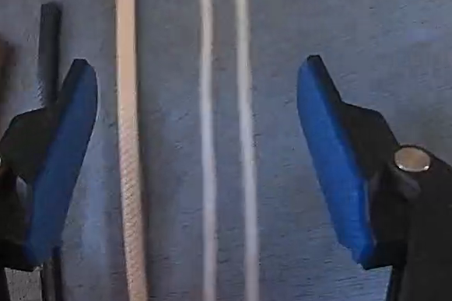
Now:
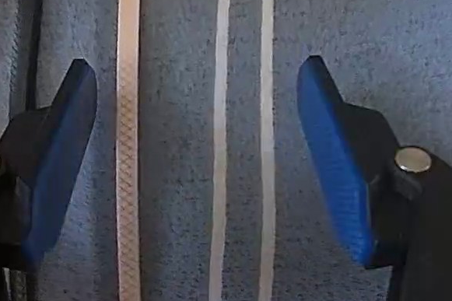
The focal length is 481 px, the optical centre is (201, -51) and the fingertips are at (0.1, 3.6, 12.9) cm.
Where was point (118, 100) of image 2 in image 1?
[120, 148]
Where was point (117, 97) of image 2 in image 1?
[119, 146]
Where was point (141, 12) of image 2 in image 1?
[137, 74]
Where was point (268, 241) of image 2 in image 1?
[252, 262]
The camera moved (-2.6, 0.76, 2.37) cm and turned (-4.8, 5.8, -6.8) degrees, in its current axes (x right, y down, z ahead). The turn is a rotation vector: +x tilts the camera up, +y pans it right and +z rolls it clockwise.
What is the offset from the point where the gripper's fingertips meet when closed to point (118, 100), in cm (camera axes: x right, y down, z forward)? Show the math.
Same point in image 1: (120, 148)
Lens distortion: large, but it mostly cancels out here
Without the rotation = (120, 148) rotated by (4.8, -5.8, 6.8) degrees = (51, 93)
Disparity in x = 51 - 118 = -67 px
Pixels from centre = 51 - 201 = -150 px
Depth = (focal length * move right - pixels from centre * move ahead) / disparity = (481 * (-2.6) - (-150) * 2.37) / (-67) = (-1250.6 - (-355.5)) / (-67) = -895.1 / (-67) = 13.4 cm
Right of the camera: about -2.4 cm
Down from the camera: about 4.4 cm
Offset = (right, down, depth) - fingertips = (-2.4, 4.4, 13.4) - (0.1, 3.6, 12.9) = (-2.5, 0.8, 0.5) cm
Between the fingers? maybe
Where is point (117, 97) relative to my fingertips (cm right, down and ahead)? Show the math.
Same point in image 1: (119, 146)
Lens distortion: too large to triangulate
Depth by eye: about 13.2 cm
Right of the camera: about -2.4 cm
Down from the camera: about 4.3 cm
Offset = (right, down, depth) - fingertips = (-2.4, 4.3, 13.2) - (0.1, 3.6, 12.9) = (-2.5, 0.7, 0.3) cm
Between the fingers? maybe
